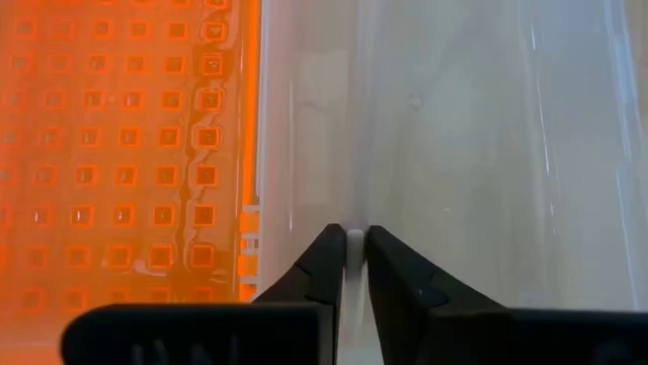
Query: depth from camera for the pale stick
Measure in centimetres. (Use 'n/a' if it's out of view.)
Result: Around 10 cm.
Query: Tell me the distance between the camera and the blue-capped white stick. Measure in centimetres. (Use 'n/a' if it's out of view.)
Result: n/a
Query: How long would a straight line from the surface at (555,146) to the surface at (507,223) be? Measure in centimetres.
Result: About 4 cm.
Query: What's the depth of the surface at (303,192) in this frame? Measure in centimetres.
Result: 14 cm from the camera.
